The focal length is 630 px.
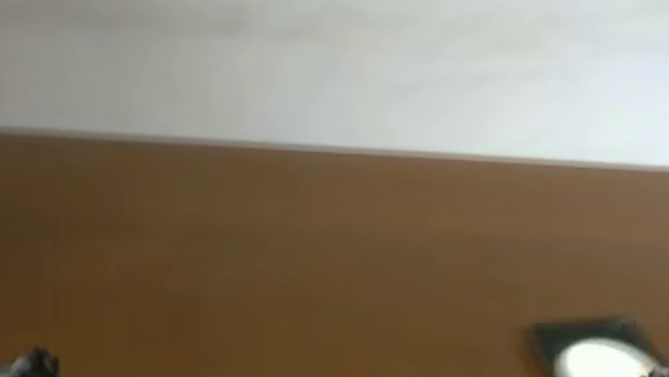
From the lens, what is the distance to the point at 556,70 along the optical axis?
58.4cm

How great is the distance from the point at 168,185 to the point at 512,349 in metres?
0.338

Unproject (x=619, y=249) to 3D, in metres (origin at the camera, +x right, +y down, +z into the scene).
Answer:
(0.224, 0.047, 0.479)

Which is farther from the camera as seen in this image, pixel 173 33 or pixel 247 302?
pixel 173 33

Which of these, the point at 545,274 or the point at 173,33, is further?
the point at 173,33

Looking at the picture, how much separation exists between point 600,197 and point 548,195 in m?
0.047

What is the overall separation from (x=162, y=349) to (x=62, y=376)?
55mm

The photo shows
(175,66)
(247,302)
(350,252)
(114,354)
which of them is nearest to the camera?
(114,354)

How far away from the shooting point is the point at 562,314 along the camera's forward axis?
0.406 m

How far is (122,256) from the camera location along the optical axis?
0.467 meters

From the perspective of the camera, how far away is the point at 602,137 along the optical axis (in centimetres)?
60.9

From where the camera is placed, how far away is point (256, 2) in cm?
59.2

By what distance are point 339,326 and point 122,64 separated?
15.22 inches

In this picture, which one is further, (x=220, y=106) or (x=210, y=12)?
(x=220, y=106)

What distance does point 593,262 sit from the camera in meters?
0.462

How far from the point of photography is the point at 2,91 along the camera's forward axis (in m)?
0.667

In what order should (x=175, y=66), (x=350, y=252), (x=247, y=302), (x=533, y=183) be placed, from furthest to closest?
(x=175, y=66) > (x=533, y=183) > (x=350, y=252) > (x=247, y=302)

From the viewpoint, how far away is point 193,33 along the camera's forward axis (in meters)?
0.613

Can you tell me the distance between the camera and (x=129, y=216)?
520 millimetres

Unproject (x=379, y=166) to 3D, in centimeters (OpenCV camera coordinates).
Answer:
(4.5, -2.2, 61.3)

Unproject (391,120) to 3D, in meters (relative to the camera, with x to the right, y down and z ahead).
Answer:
(0.058, -0.069, 0.628)

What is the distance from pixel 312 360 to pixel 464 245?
169 mm

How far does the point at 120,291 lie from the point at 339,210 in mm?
188
